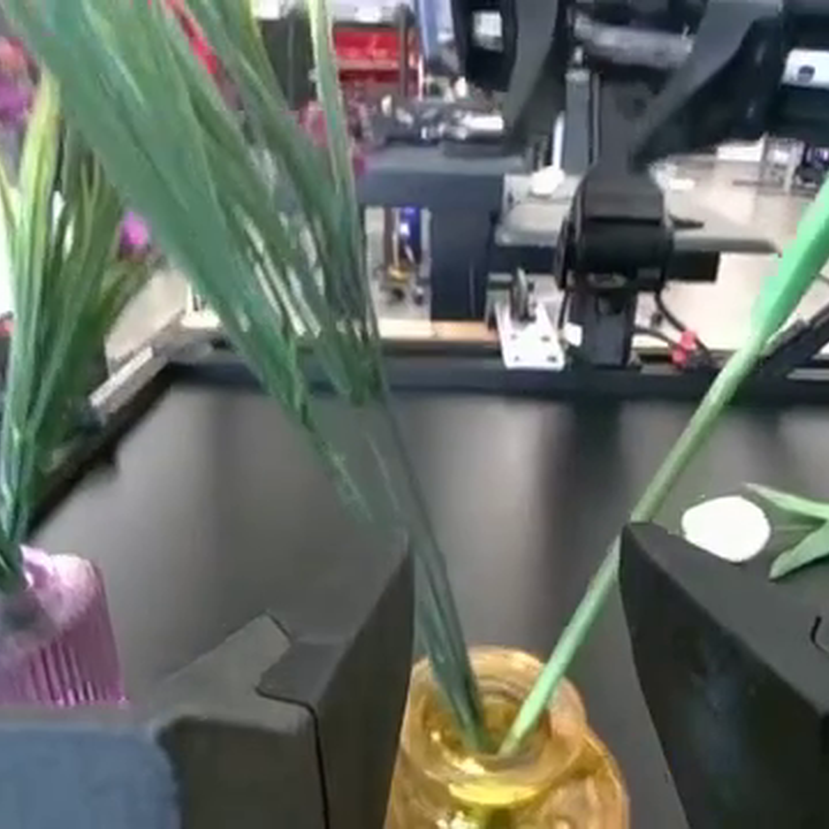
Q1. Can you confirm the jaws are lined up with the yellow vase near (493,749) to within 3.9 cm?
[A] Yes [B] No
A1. B

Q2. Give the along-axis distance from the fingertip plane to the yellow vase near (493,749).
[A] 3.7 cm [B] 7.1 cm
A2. A

